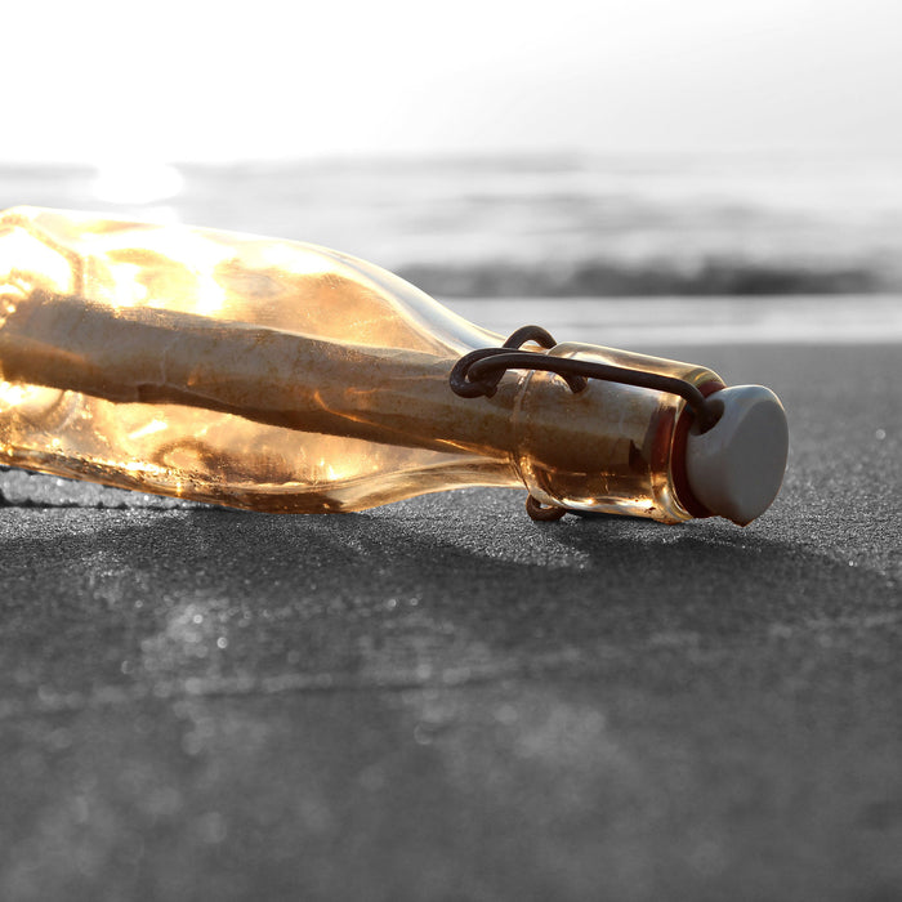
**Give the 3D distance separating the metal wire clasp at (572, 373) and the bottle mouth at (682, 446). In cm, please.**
2.5 cm

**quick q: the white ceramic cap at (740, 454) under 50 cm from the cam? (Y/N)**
Y

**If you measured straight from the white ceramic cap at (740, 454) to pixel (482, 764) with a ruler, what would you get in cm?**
10.1 cm

